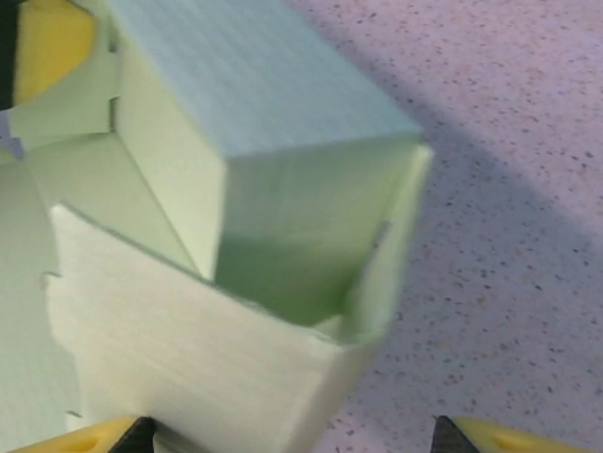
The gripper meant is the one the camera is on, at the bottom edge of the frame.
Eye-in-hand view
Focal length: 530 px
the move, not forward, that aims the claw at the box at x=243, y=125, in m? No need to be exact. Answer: 0.01 left; 0.06 up
